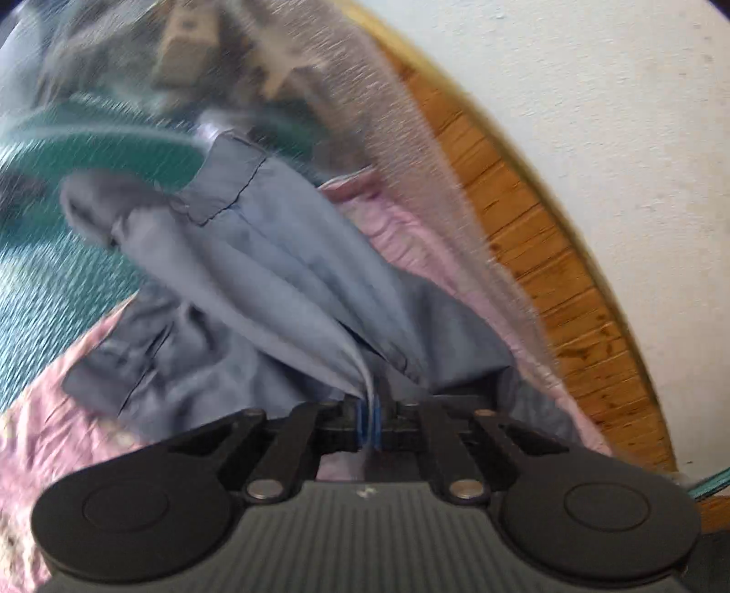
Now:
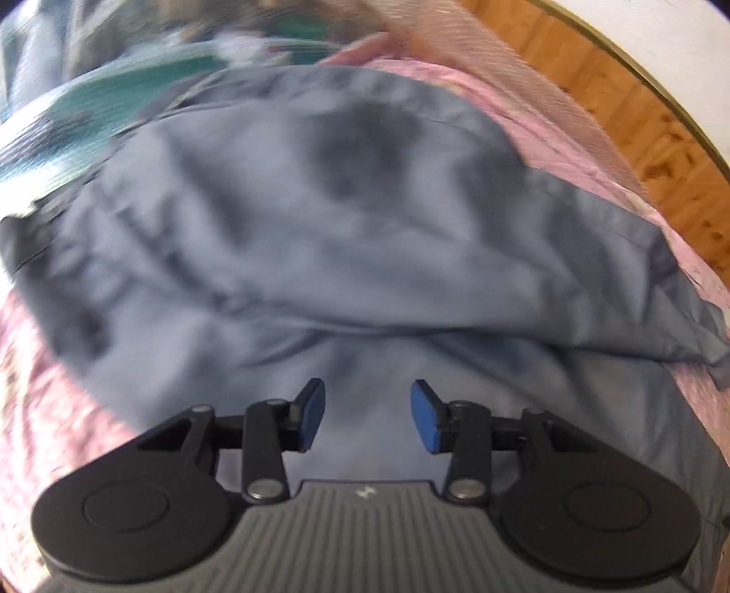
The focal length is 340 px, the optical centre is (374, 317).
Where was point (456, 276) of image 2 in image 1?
hidden
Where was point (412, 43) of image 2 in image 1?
[393, 186]
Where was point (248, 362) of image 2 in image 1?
hidden
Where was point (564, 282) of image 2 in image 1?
hidden
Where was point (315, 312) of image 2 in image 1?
hidden
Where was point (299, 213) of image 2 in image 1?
hidden
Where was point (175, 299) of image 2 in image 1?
hidden
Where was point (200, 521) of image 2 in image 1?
on the gripper
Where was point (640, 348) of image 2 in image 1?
hidden
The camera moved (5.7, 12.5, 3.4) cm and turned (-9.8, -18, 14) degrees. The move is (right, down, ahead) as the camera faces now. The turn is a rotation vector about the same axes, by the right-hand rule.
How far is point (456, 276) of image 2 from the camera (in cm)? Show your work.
Same point in image 1: hidden, so can't triangulate
Depth by eye ~ 19.5 cm
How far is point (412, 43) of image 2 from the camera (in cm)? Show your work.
Same point in image 1: (393, 186)
Lens distortion: too large to triangulate
Depth by eye ~ 39.9 cm
